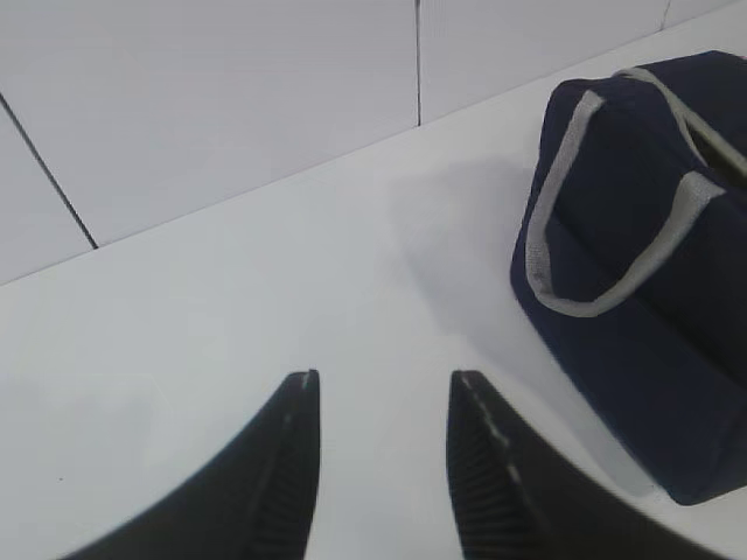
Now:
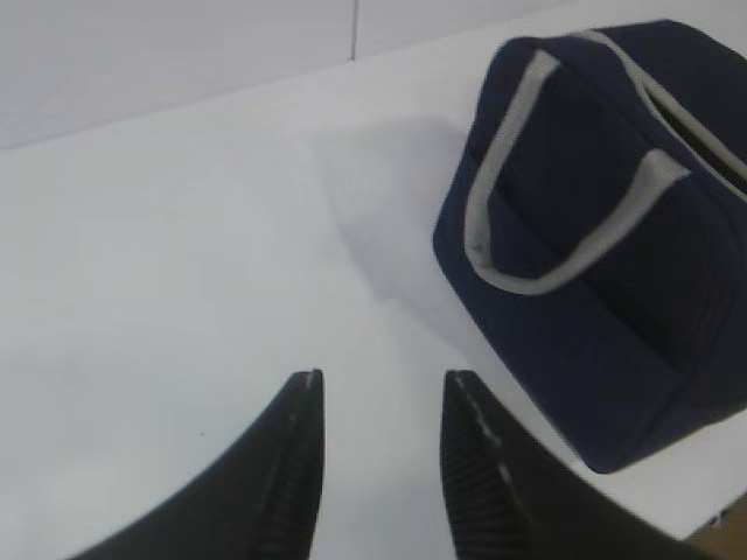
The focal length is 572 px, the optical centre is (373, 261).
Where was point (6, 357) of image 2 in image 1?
[121, 422]
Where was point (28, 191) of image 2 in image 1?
[133, 268]
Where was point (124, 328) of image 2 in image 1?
[222, 389]
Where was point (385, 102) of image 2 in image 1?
[448, 155]
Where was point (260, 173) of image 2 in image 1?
[335, 234]
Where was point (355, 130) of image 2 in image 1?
[421, 185]
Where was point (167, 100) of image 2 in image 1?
[248, 175]
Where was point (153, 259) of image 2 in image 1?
[244, 322]
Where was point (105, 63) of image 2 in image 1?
[194, 149]
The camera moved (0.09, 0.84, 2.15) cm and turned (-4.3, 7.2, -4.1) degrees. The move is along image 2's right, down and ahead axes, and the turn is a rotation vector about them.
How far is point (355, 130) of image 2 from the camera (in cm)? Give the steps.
Match in image 1: (421, 185)
Lens distortion: small
Corrected for the turn = (421, 185) rotated by (4.3, -7.2, 4.1) degrees = (356, 142)
Disparity in y = 142 − 130 = 12 px
Pixels from centre = 142 − 261 = -119 px
Depth = (focal length × move down − pixels from centre × move ahead) ÷ disparity = (572 × 0.84 − (-119) × 2.15) ÷ 12 = (480.48 − (-255.85)) ÷ 12 = 736.33 ÷ 12 = 61.4 cm
